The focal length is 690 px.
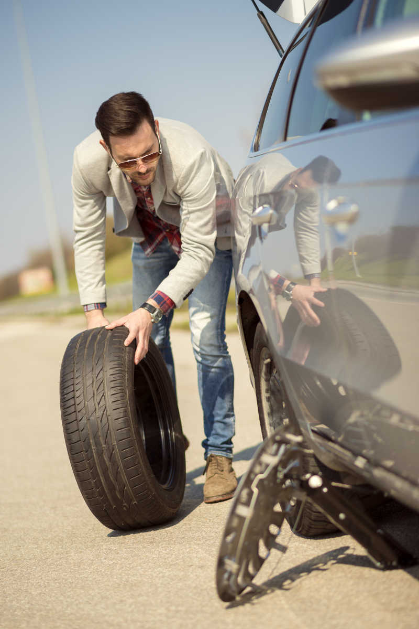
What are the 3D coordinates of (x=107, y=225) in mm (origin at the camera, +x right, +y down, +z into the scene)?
(-586, -512, 3971)

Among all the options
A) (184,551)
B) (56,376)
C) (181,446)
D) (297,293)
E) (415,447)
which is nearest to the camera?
(415,447)

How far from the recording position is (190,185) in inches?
131

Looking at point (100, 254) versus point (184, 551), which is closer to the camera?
point (184, 551)

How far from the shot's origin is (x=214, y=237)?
3.39 metres

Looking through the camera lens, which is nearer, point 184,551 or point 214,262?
point 184,551

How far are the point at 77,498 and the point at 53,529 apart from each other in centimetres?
61

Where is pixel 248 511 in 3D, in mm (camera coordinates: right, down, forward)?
(118, 595, 2086)

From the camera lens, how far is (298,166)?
219cm

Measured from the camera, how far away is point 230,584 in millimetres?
2125

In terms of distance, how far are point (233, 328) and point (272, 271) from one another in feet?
29.5

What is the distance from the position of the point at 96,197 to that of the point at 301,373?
5.92 ft

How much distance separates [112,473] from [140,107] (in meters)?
1.61

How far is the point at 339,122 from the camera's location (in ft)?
6.57

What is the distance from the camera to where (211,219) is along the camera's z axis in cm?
339

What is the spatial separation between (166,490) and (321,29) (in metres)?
2.07

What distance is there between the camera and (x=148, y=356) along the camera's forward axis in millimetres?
3412

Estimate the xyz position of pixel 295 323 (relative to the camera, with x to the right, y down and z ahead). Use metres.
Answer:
(0.28, 0.03, 2.26)

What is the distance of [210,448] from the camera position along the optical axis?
373cm

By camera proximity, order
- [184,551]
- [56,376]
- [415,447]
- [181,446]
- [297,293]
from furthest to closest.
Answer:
1. [56,376]
2. [181,446]
3. [184,551]
4. [297,293]
5. [415,447]

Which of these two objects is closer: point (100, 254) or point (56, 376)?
point (100, 254)

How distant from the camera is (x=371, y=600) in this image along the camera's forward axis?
6.83ft

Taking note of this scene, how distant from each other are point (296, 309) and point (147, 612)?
1.11m
